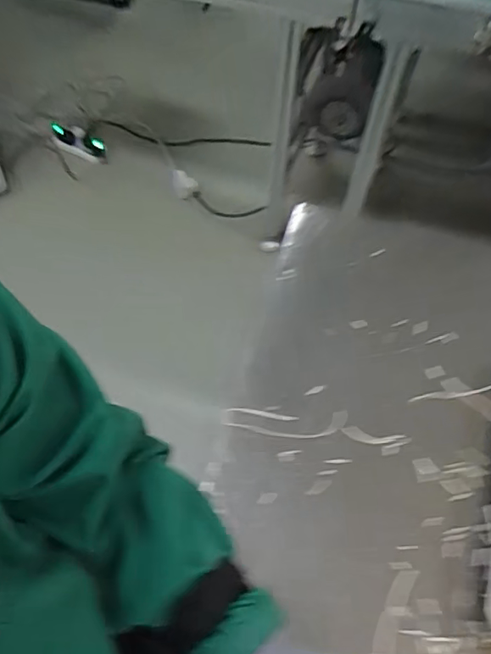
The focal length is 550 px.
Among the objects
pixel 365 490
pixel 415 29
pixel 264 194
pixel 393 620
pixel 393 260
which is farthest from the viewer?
pixel 264 194

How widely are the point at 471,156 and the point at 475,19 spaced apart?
0.758 m

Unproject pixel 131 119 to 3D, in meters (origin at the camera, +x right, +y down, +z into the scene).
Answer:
(-0.378, -0.655, 1.852)

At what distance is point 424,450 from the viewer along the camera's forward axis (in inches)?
23.81

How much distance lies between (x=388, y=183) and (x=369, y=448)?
1423mm

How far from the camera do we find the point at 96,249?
1683mm

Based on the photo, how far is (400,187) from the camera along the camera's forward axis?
1.857m

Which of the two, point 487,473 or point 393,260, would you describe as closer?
point 487,473

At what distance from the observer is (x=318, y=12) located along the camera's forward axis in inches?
44.55

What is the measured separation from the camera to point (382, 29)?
1131 mm

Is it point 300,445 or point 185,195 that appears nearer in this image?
point 300,445

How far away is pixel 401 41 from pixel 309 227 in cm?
55.8

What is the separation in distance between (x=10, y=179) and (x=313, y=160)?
1.015 meters

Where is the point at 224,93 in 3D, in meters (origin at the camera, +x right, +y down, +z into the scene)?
(-0.071, -0.680, 1.744)

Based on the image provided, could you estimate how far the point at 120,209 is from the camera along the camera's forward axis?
1.761 metres

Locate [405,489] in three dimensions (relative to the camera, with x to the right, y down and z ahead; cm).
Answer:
(17.1, 17.7, 58.4)

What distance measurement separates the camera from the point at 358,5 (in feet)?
3.602

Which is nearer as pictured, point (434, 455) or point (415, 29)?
point (434, 455)

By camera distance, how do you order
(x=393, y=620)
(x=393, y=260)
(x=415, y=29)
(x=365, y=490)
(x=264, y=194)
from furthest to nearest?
1. (x=264, y=194)
2. (x=415, y=29)
3. (x=393, y=260)
4. (x=365, y=490)
5. (x=393, y=620)

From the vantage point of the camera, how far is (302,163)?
1.906 m

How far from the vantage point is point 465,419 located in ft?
2.062

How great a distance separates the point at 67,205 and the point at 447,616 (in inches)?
64.77

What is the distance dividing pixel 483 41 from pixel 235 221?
829 mm
